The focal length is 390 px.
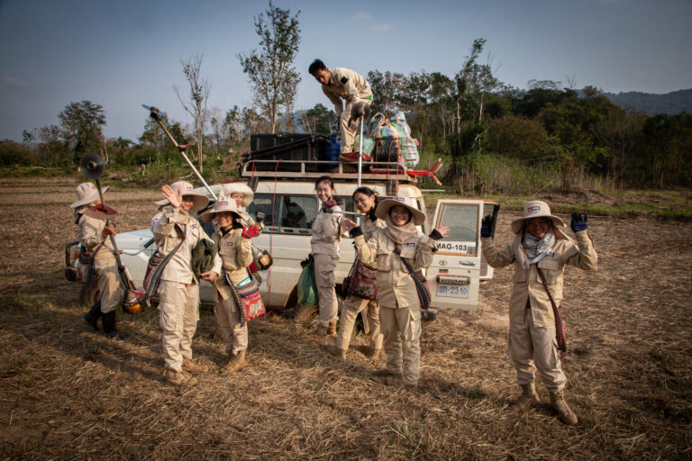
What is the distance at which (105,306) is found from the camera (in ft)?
15.2

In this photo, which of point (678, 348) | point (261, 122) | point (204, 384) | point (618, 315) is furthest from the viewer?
point (261, 122)

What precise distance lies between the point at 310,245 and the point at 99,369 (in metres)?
2.58

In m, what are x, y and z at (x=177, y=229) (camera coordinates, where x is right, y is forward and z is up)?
(-1.63, 3.74, 0.01)

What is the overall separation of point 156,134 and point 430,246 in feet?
144

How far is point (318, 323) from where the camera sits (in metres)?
4.83

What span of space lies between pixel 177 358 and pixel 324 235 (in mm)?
1951

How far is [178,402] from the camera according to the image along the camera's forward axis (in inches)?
135

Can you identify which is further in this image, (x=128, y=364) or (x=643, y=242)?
(x=643, y=242)

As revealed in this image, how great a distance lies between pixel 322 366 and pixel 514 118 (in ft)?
107

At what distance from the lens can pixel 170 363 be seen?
3600 mm

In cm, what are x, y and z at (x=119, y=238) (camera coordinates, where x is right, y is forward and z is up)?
(-330, 562, -11)

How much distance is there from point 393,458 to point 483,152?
2737cm

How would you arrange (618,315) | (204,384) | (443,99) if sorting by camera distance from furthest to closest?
1. (443,99)
2. (618,315)
3. (204,384)

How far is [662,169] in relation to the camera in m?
26.1

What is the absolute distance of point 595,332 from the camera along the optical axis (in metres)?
5.16

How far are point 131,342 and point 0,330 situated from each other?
174 centimetres

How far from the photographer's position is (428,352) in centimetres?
456

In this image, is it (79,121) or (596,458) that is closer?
(596,458)

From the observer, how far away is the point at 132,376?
3842 mm

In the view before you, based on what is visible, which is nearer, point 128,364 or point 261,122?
point 128,364

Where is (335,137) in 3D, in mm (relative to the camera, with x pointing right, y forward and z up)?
(-151, 5648, 1363)

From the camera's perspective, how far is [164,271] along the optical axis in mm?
3602
